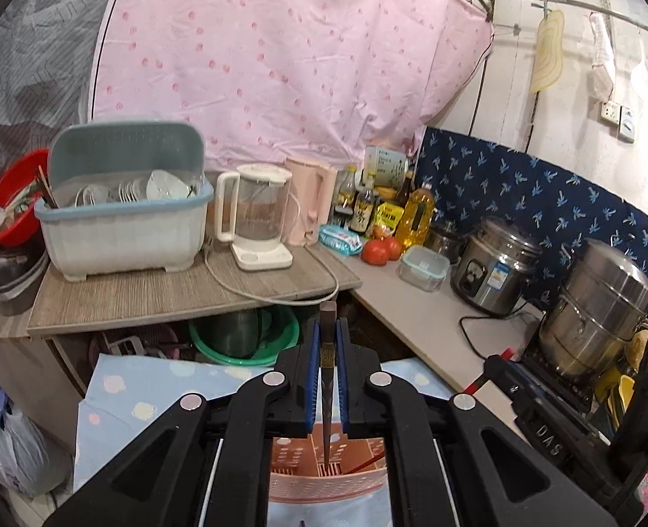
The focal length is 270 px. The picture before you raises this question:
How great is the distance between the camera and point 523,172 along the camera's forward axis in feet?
2.49

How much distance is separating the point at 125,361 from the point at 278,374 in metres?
0.48

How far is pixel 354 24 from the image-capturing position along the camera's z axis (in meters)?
0.67

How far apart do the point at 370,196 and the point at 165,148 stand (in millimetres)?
736

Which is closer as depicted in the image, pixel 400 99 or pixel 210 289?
pixel 210 289

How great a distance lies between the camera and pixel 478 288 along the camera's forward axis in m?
0.71

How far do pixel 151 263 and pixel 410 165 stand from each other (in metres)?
1.15

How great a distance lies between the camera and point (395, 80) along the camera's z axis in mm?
859

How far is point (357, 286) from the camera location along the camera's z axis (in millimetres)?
717

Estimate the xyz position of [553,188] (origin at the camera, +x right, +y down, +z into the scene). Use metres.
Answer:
(0.801, -0.257, 0.670)

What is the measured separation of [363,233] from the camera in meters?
1.03

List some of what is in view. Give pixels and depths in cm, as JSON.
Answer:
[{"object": "pink perforated plastic utensil basket", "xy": [326, 480], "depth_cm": 20.8}, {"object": "wood-grain bench", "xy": [159, 295], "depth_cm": 46.9}, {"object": "pale blue patterned cloth", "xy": [150, 392], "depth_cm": 34.3}]

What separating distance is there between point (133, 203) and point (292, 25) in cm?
66.0

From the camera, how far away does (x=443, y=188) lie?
109.8 cm

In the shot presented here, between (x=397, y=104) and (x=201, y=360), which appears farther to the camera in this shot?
(x=397, y=104)

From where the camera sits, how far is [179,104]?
552 millimetres

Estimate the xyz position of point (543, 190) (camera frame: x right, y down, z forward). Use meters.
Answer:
(0.778, -0.252, 0.705)

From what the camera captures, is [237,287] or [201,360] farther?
[201,360]
